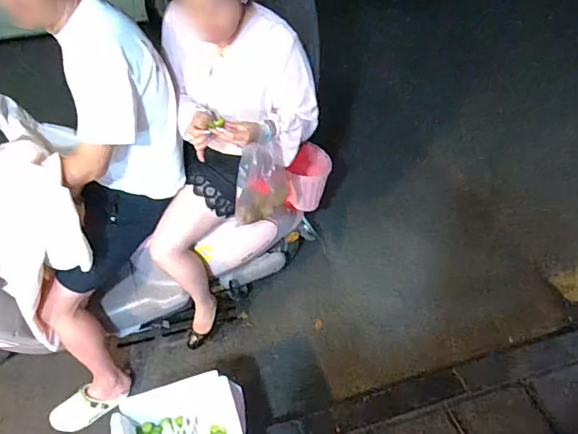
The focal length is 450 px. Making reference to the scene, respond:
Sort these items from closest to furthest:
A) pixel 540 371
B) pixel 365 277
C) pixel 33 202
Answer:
1. pixel 33 202
2. pixel 540 371
3. pixel 365 277

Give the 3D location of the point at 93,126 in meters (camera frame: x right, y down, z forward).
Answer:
(-0.513, -0.237, 1.160)

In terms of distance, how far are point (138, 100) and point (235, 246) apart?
73.7 centimetres

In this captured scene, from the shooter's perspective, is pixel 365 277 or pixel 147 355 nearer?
pixel 147 355

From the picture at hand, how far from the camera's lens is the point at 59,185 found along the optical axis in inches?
43.21

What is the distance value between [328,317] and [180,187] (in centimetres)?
94.2

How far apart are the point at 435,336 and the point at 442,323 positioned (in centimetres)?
6.8

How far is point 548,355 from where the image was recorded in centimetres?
170.4

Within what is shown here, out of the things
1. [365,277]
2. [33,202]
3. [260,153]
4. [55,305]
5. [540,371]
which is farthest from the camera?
[365,277]

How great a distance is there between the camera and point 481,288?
199.4 cm

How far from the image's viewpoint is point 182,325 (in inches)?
74.12

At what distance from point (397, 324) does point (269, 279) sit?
0.600m

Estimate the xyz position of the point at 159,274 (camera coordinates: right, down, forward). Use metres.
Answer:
(-0.500, 0.222, 1.707)

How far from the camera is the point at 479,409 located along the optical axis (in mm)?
1619

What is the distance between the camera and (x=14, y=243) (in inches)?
46.95

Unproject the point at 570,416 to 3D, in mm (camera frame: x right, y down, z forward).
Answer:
(950, 674, 1560)

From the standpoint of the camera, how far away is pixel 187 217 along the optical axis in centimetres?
145.2

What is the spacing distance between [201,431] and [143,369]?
56.4cm

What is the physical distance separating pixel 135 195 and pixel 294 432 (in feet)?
3.056

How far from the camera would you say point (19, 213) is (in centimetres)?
111.0

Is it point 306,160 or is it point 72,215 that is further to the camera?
point 306,160

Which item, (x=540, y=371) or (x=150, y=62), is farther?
(x=540, y=371)

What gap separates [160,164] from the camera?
4.432 ft
